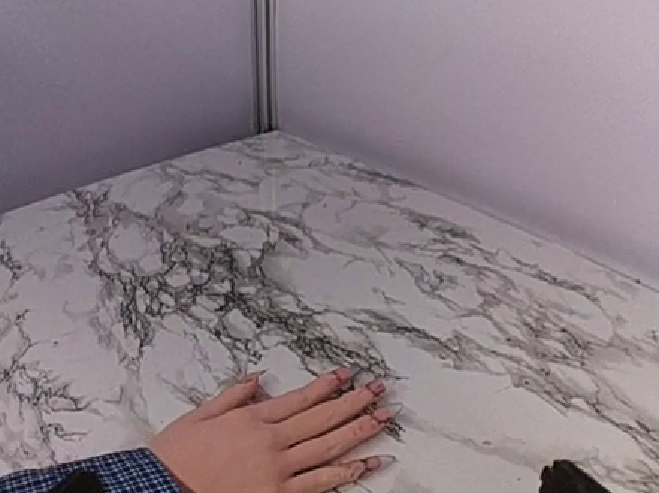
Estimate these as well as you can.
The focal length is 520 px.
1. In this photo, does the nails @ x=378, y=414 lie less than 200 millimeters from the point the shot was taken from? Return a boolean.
False
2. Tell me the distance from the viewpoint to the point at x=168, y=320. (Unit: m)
~0.41 meters.
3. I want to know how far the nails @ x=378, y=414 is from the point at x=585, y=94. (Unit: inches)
~16 inches.
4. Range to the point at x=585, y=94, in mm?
~484 millimeters.
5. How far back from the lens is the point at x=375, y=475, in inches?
~11 inches.
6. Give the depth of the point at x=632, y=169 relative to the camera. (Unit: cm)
~47 centimeters.
